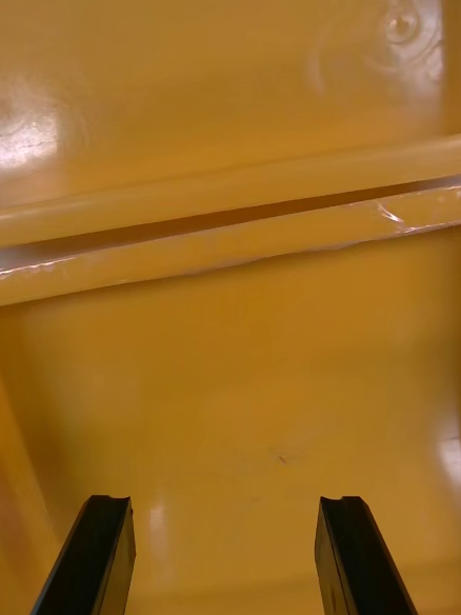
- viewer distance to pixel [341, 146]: 215 millimeters.
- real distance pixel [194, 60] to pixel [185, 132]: 34 millimeters.
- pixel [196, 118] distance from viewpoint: 212 millimeters.
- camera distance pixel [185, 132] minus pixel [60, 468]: -49 millimeters.
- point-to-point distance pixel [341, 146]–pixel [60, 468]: 254 millimeters.
